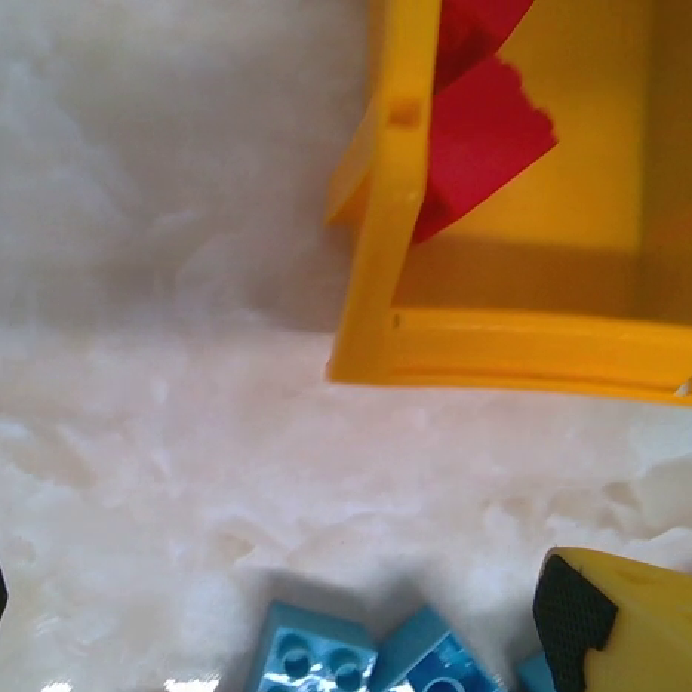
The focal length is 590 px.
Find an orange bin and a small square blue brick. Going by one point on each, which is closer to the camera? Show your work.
Orange bin: at (593, 280), depth: about 19.6 cm
Small square blue brick: at (313, 663), depth: about 16.9 cm
Comparison: 16.9 < 19.6
Answer: small square blue brick
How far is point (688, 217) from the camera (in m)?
0.18
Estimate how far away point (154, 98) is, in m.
0.19
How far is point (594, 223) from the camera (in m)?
0.20
